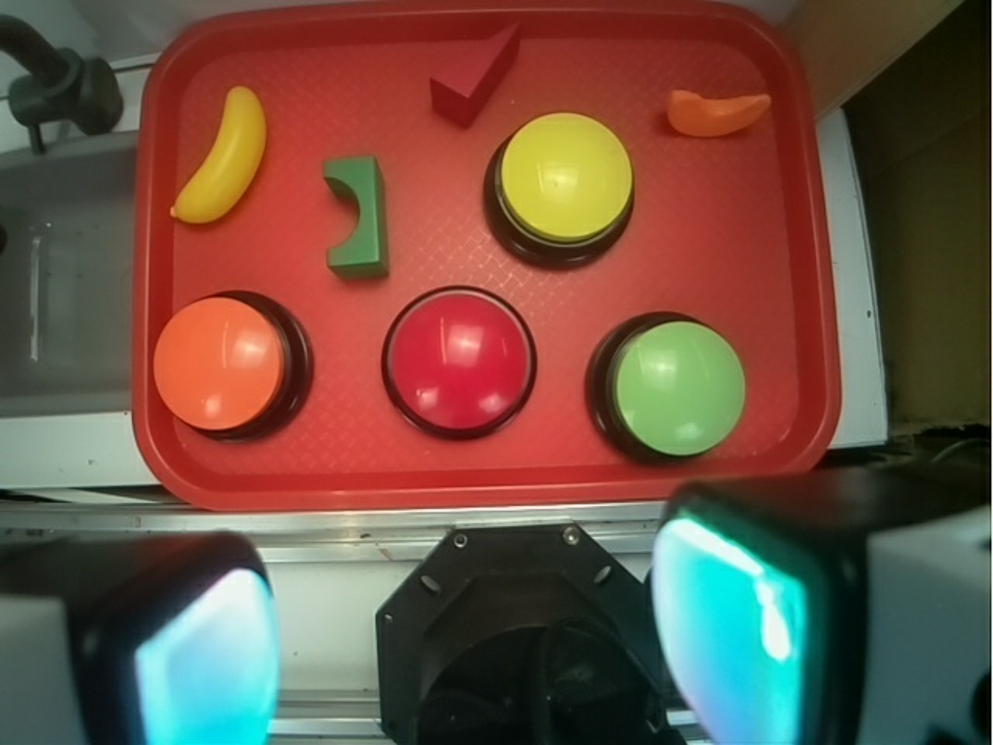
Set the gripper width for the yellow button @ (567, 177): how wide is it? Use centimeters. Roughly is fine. That'd be about 8 centimeters.
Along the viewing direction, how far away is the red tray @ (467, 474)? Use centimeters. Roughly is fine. Roughly 31 centimeters from the viewpoint.
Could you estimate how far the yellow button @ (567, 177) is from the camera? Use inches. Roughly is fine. 11 inches from the camera.
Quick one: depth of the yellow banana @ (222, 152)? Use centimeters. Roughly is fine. That's 30 centimeters.
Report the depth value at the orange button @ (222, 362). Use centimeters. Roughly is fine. I'd estimate 27 centimeters.
